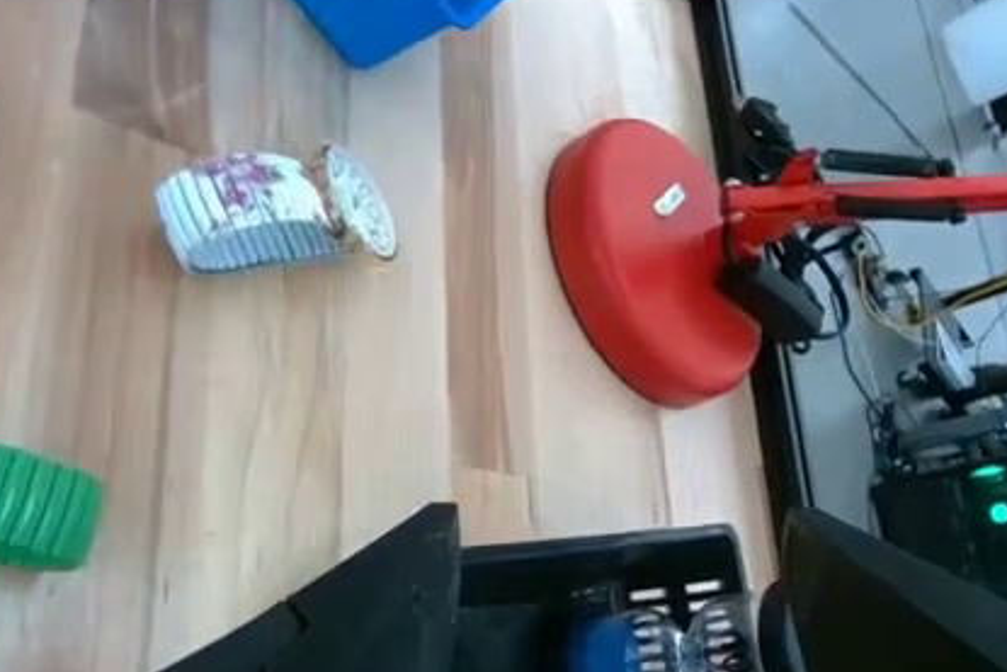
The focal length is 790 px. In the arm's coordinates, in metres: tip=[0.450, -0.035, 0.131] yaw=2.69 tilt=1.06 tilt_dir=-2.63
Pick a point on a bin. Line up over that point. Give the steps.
Bin: at (607, 600)
Going straight down, the gripper lands at: (190, 646)
Error right in the picture ~ 0.143 m
Error up in the picture ~ 0.029 m
Picture right, in the arm's axes = (cos(yaw), sin(yaw)) = (cos(2.69), sin(2.69)) = (-0.900, 0.436)
Picture up, in the arm's axes = (-sin(yaw), cos(yaw)) = (-0.436, -0.900)
Move = error right * picture right + error up * picture up = 0.143 * (-0.900, 0.436) + 0.029 * (-0.436, -0.900) = (-0.141, 0.036) m
Target = tip + move = (0.450, -0.035) + (-0.141, 0.036) = (0.309, 0.001) m
Distance to move = sqrt((-0.141)**2 + 0.036**2) = 0.146 m
Already lined up (within 0.02 m)? 0.146 >= 0.02, so no
